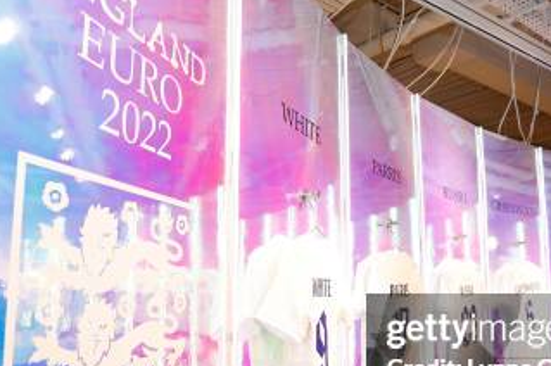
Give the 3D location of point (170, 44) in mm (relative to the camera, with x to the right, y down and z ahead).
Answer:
(-264, -344, 1402)

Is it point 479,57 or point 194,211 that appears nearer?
point 194,211

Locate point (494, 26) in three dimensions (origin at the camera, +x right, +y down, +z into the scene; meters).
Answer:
(1.30, -0.92, 3.36)

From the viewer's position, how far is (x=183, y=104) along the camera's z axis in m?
1.43

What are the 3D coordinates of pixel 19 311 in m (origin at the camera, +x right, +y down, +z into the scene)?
(-0.44, 0.22, 0.92)

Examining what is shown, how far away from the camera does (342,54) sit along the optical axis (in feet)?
8.17

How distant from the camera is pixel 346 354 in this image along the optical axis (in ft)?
7.55

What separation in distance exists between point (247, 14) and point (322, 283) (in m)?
0.99

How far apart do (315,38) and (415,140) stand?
3.63 feet

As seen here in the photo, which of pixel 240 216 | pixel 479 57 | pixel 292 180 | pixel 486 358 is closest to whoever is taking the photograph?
pixel 240 216

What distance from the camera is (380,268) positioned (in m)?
2.58

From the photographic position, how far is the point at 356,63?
8.50 feet

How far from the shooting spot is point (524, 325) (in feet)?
12.5

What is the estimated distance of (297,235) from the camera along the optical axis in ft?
6.32

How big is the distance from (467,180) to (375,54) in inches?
57.5

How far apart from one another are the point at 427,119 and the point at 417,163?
0.32 meters

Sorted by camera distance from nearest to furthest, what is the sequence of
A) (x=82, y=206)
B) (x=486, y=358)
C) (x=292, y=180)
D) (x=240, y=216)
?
(x=82, y=206), (x=240, y=216), (x=292, y=180), (x=486, y=358)

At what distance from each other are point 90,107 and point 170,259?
0.39 m

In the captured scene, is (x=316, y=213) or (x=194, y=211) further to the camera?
(x=316, y=213)

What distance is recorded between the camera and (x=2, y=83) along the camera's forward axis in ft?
3.11

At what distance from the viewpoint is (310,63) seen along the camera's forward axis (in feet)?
7.11

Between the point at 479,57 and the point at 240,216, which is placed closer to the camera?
the point at 240,216

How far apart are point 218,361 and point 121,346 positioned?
0.41 m
